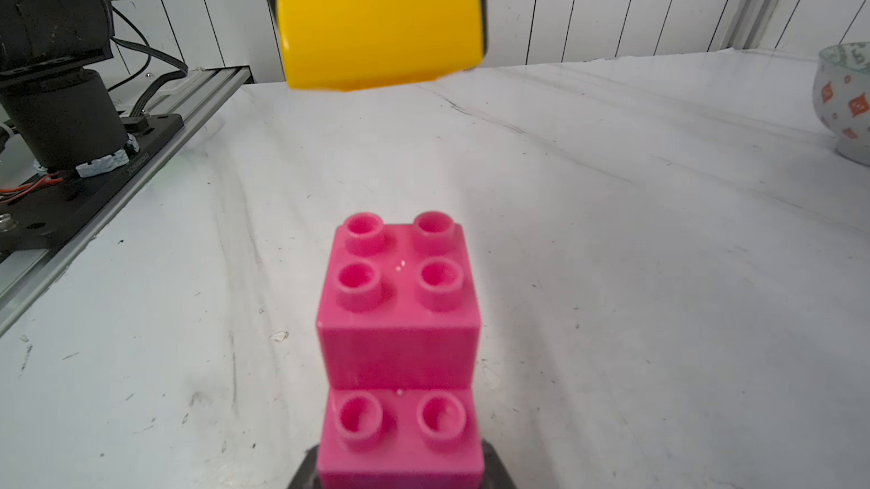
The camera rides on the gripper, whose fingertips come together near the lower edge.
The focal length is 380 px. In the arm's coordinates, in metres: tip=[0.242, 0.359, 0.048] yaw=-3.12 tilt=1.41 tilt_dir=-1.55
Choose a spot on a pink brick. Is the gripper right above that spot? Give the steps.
Pink brick: pixel (400, 440)
Spot straight below the gripper: (400, 467)
Gap right in the picture ≈ 0.000 m
Gap up in the picture ≈ -0.009 m, ignoring height (the point only appears above the landing spot because of the viewpoint)
Picture right, in the arm's axes = (cos(yaw), sin(yaw)) = (cos(-3.12), sin(-3.12)) = (-1.000, -0.022)
Picture up, in the arm's axes = (-sin(yaw), cos(yaw)) = (0.022, -1.000)
Move = gap right × picture right + gap up × picture up = 0.000 × (-1.000, -0.022) + (-0.009) × (0.022, -1.000) = (0.000, 0.009) m
New position = tip + move = (0.242, 0.359) + (0.000, 0.009) = (0.242, 0.368) m
Length of the move = √(0.000² + 0.009²) = 0.009 m
Lined up (within 0.02 m)? 0.009 < 0.02, so yes
